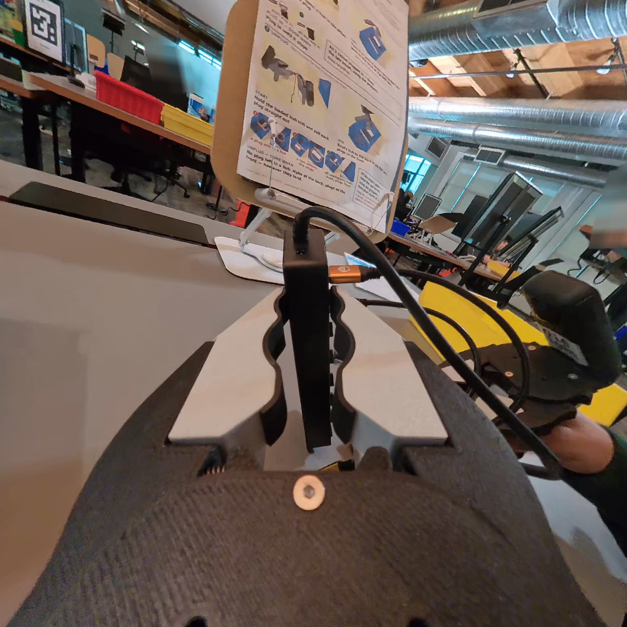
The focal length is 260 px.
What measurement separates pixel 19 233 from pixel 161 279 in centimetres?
15.2

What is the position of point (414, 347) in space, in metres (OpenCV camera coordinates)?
(0.035, 0.012, 0.091)

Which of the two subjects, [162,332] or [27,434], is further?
[162,332]

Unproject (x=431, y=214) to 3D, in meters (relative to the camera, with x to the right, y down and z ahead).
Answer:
(1.560, -1.309, 3.487)

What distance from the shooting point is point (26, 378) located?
0.584 feet

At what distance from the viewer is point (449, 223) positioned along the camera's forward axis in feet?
8.631

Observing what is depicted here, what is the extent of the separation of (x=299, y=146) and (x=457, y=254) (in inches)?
170.55

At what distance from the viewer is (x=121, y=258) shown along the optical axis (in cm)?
34.0

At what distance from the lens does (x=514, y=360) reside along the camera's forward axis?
9.67 inches

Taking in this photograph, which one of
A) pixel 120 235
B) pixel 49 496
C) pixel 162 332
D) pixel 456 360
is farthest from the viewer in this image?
pixel 120 235

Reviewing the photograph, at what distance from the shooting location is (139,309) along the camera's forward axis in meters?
0.276

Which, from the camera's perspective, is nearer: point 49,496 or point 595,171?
point 49,496

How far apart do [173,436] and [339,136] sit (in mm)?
459

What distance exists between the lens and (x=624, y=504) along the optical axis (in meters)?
0.222

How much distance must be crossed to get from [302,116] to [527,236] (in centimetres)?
156.1

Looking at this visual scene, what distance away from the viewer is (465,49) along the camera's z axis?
114.89 inches

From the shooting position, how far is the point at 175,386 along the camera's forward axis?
3.00 inches

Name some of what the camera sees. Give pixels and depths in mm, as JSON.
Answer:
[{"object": "stand", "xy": [322, 102], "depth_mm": 381}, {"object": "orange plug", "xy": [346, 274], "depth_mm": 146}, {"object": "black USB hub", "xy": [305, 322], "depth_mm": 131}, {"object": "yellow bin", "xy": [475, 322], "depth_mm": 446}]
